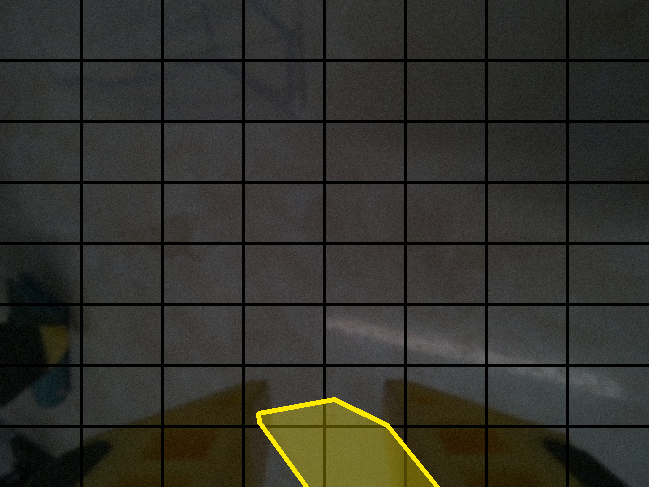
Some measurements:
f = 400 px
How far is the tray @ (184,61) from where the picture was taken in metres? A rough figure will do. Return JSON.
{"answer_m": 0.19}
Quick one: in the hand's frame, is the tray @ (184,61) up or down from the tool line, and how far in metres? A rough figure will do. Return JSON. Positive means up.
{"up_m": 0.07}
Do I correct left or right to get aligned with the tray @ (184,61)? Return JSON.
{"answer": "left"}
